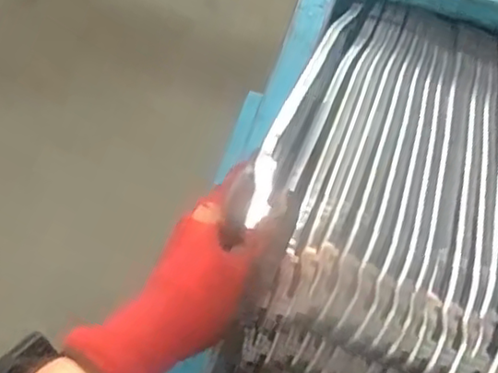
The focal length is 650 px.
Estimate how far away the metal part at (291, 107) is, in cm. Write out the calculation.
Edge pixels: (354, 2), (249, 228)
Actual span ≈ 20.8 cm
Span in the image = √((354 − 249)² + (228 − 2)²) = 249 px
Depth = focal length × actual span ÷ span in the image = 650 × 20.8 ÷ 249 = 54.3 cm
